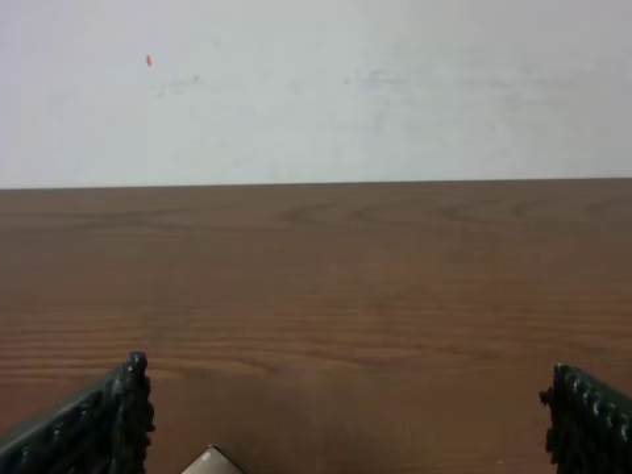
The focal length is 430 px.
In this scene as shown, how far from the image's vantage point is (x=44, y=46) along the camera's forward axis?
552 mm

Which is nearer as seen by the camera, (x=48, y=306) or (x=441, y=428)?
(x=441, y=428)

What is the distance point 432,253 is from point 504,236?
10.3 centimetres

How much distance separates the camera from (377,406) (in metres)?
0.29

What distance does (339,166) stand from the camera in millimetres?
623

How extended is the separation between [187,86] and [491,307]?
459 mm

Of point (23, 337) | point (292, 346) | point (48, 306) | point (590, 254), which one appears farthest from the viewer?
point (590, 254)

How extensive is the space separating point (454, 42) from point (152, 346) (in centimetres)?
49.8

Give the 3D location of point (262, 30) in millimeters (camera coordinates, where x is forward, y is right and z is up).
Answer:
(538, -64, 255)

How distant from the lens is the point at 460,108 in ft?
1.91

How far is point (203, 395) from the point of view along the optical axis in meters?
0.31

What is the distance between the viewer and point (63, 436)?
0.07 m

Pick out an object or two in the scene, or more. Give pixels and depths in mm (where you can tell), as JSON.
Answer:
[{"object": "phone", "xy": [211, 462]}, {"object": "white wall", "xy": [358, 79], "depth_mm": 565}]

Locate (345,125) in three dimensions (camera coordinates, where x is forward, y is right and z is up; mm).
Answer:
(594, 43, 155)

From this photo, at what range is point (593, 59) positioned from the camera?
0.55m

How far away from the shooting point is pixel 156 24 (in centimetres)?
53.7

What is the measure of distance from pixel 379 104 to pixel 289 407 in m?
0.43

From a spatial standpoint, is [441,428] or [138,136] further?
[138,136]
